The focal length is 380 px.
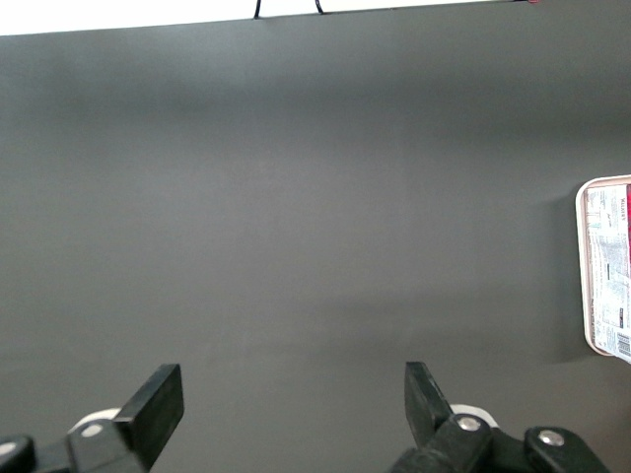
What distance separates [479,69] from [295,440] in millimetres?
633

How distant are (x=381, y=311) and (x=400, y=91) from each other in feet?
1.09

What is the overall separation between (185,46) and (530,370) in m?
0.71

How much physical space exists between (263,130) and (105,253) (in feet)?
1.01

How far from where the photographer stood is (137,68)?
56.6 centimetres

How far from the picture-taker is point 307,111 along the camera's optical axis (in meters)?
0.56

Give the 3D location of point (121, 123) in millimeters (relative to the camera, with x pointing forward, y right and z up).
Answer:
(570, -294, 177)

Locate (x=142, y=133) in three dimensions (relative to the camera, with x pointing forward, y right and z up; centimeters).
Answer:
(57.0, -26.3, 16.2)

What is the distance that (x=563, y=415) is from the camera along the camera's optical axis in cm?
59.0

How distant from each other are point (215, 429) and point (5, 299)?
0.37 metres

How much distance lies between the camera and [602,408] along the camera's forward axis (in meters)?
0.59

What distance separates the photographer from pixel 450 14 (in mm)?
558

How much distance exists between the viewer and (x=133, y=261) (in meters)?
0.58

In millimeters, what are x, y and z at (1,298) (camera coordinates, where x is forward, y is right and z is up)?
(516, -430, -77)

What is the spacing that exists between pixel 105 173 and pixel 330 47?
1.265 feet

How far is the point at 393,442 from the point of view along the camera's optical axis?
0.60 metres

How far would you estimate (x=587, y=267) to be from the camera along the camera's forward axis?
1.836 feet

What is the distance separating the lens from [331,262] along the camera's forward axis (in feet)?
1.90
